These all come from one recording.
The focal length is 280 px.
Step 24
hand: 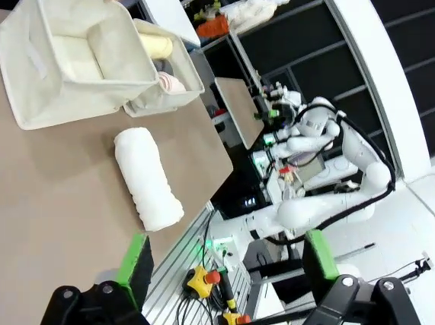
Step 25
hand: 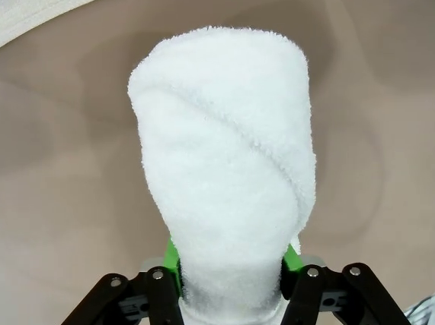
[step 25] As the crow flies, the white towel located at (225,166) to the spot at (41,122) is 0.5 feet.
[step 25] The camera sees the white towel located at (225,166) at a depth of 0.3 feet.
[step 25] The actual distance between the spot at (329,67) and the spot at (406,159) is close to 0.3 feet.
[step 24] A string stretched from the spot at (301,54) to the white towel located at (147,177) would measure 12.8 feet.
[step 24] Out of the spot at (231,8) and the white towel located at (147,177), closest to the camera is the white towel located at (147,177).
